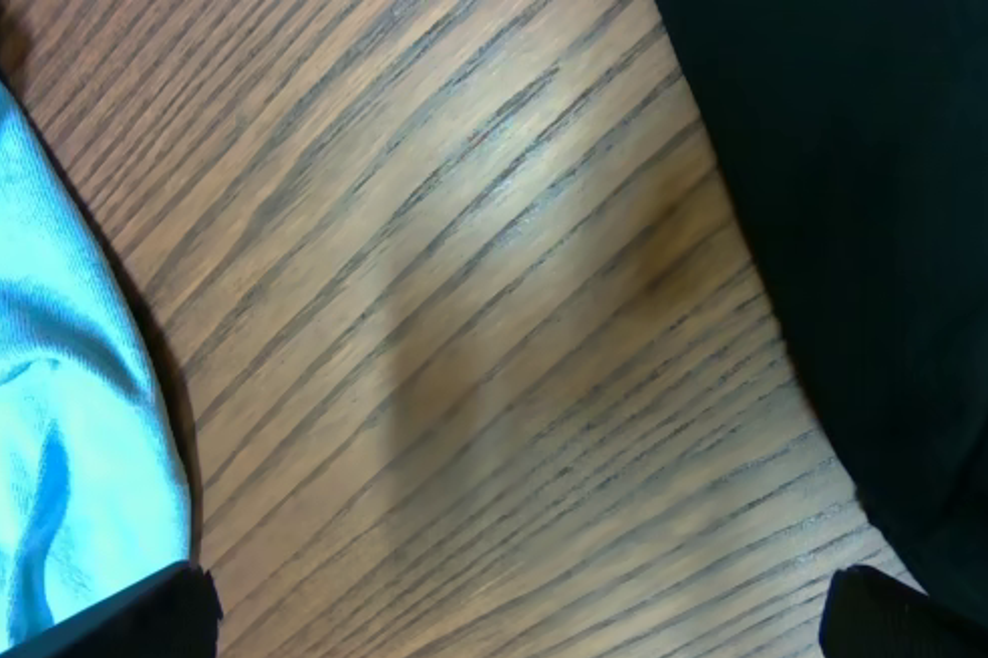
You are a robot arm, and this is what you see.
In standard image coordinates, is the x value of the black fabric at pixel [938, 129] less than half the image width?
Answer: No
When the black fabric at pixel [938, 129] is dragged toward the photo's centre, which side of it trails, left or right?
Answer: Right
